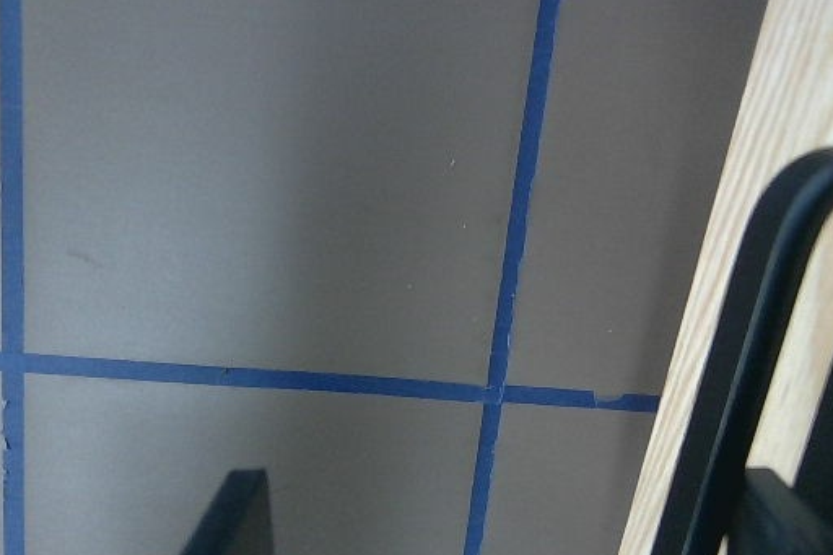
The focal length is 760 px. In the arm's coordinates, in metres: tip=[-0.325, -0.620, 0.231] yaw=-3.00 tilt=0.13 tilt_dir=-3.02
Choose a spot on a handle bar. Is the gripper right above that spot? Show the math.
Handle bar: pixel (750, 365)
Where the gripper would land: (415, 287)
Error right in the picture ≈ 0.040 m
Error up in the picture ≈ 0.032 m, ignoring height (the point only appears below the landing spot because of the viewpoint)
Picture right, in the arm's axes = (cos(yaw), sin(yaw)) = (cos(-3.00), sin(-3.00)) = (-0.990, -0.141)
Picture up, in the arm's axes = (-sin(yaw), cos(yaw)) = (0.141, -0.990)
Move = error right × picture right + error up × picture up = 0.040 × (-0.990, -0.141) + 0.032 × (0.141, -0.990) = (-0.035, -0.037) m
New position = tip + move = (-0.325, -0.620) + (-0.035, -0.037) = (-0.360, -0.657) m
Length of the move = √((-0.035)² + (-0.037)²) = 0.051 m
Lined up (within 0.02 m)? 0.051 ≥ 0.02, so no
